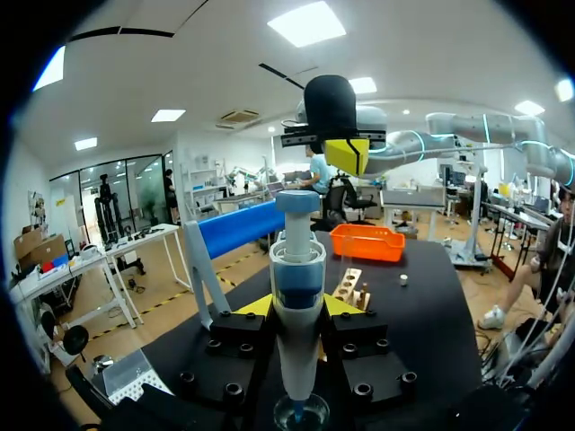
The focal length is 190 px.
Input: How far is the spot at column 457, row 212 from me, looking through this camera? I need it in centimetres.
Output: 375.2
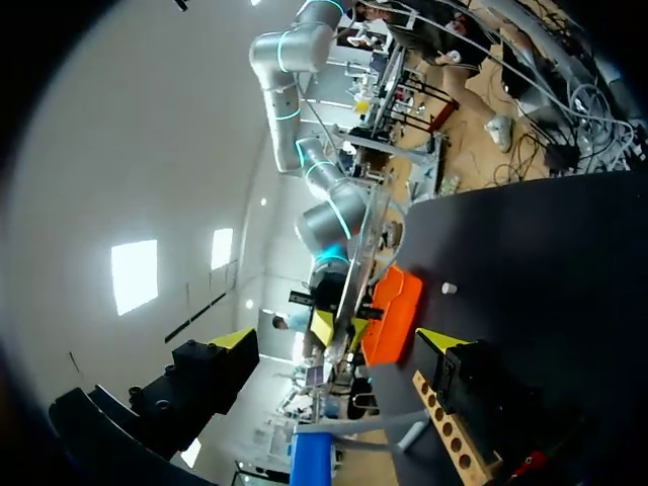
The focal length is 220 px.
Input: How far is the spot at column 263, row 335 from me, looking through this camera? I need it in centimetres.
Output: 569.6
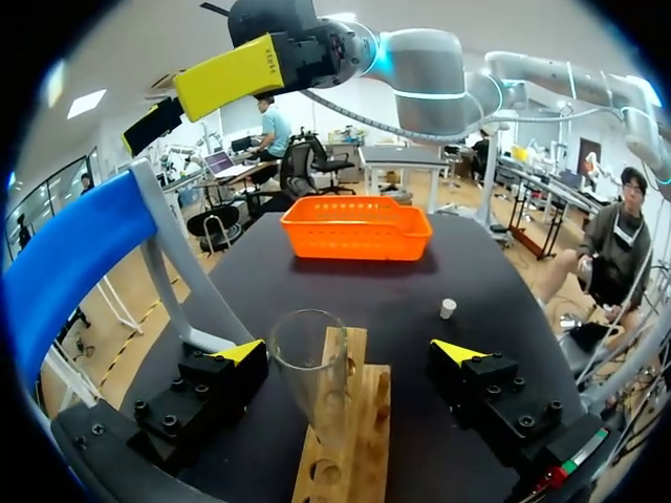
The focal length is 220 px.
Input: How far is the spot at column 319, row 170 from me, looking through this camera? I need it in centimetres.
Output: 274.9
